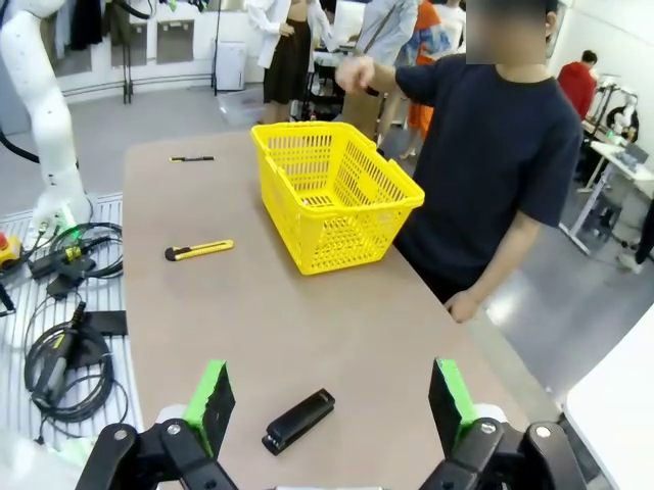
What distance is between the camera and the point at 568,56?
153.81 inches

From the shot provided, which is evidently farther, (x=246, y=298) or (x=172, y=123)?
(x=172, y=123)

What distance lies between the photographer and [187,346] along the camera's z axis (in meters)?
0.58

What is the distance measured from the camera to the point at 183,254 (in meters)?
0.71

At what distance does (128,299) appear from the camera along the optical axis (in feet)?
2.04

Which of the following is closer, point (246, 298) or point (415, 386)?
point (415, 386)

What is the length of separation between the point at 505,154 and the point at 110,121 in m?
3.51

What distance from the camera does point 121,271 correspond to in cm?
83.2

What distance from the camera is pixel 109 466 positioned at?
73 millimetres

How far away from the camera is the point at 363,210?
625mm

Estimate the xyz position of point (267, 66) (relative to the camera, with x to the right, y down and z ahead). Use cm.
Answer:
(-38.5, -121.2, 217.6)

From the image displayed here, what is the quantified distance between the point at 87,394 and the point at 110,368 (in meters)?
0.08

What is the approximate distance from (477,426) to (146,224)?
0.83 m

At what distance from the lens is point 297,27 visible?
2.03m

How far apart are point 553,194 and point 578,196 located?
3.83 metres

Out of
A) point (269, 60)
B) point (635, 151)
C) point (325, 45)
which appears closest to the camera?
point (269, 60)

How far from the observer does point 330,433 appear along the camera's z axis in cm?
50.8

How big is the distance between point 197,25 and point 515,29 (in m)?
3.88

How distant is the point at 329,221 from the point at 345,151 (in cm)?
33.7

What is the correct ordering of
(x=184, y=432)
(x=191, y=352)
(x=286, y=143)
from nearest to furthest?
(x=184, y=432)
(x=191, y=352)
(x=286, y=143)

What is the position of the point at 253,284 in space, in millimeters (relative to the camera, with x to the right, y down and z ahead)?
(-140, 57, 703)

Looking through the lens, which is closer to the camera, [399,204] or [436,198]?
[399,204]

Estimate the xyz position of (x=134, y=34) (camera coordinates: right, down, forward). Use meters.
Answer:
(-2.025, -2.319, 3.056)
